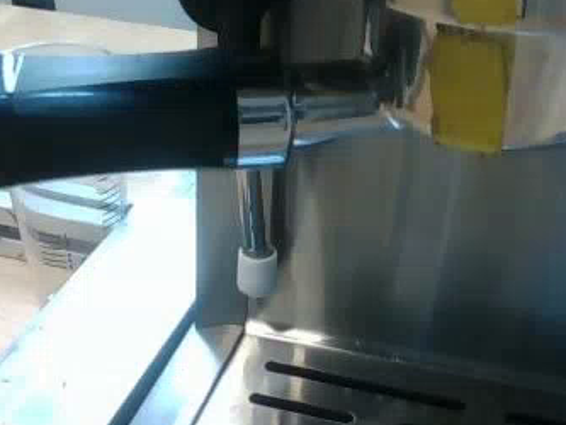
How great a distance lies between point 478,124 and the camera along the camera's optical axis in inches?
8.34

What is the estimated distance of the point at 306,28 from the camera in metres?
0.300

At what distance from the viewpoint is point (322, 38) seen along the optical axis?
30.0 centimetres

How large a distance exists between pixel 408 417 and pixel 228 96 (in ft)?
0.470

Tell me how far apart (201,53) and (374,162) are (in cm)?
10.0

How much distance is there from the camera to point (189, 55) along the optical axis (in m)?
0.219

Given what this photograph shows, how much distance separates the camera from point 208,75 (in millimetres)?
214

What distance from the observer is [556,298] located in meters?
0.314

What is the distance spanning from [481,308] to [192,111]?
147mm

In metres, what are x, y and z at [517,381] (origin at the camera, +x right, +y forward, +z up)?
(0.075, 0.329, -0.054)

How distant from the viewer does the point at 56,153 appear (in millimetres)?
210

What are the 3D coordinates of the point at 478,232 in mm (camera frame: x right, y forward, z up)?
(59, 310, -6)

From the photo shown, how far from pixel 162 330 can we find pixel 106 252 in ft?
0.186

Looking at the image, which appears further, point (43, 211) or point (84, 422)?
point (43, 211)

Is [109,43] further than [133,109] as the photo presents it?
Yes

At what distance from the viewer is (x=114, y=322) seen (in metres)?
0.370

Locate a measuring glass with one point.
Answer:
[68,211]

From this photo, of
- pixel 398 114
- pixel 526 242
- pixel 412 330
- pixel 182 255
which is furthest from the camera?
pixel 182 255
